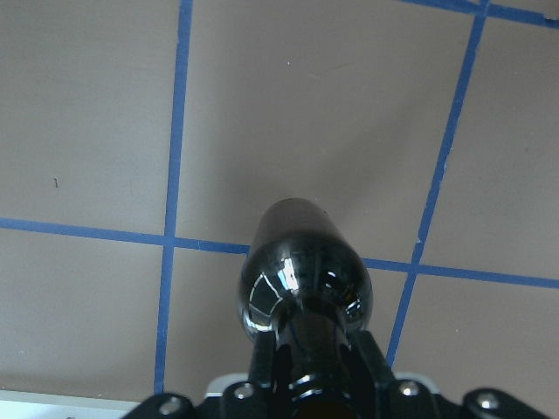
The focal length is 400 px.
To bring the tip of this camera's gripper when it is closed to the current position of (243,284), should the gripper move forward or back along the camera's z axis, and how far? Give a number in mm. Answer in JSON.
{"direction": "forward", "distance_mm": 64}

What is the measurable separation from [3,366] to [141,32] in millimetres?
364

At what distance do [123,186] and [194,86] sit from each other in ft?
0.363

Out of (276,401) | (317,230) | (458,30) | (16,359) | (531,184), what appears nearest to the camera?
(276,401)

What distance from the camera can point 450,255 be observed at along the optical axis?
0.402 metres

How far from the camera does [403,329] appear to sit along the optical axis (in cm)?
42.5

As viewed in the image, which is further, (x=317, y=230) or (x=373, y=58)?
(x=373, y=58)

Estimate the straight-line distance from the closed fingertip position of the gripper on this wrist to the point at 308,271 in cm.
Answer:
5.4

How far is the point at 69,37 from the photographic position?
12.91 inches

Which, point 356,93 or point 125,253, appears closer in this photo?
point 356,93

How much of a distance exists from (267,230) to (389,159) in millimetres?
155

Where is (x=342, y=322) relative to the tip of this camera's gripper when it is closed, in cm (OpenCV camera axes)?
(1.5, -0.6, 2.5)

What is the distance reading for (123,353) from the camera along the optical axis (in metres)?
0.418

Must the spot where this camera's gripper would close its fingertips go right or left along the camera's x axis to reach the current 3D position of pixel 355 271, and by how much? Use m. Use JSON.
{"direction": "right", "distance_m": 0.027}

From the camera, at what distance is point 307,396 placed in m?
0.123

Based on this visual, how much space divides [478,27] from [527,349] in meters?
0.340

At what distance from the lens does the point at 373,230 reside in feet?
1.279

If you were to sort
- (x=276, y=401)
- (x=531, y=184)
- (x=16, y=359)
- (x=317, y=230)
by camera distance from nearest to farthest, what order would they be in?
(x=276, y=401) < (x=317, y=230) < (x=531, y=184) < (x=16, y=359)

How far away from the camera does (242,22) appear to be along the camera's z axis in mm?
330

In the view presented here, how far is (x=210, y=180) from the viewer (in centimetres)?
36.8

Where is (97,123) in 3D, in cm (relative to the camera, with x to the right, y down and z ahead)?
(-16.1, -7.4, 34.9)

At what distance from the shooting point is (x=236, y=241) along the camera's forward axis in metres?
0.387

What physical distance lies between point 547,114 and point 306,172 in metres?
0.224

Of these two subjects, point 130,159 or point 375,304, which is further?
point 375,304

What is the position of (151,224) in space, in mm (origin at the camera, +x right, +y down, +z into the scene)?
(-123, 15, 378)

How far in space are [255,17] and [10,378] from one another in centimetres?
43.6

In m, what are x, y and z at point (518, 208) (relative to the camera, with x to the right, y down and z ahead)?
(0.227, -0.001, 0.390)
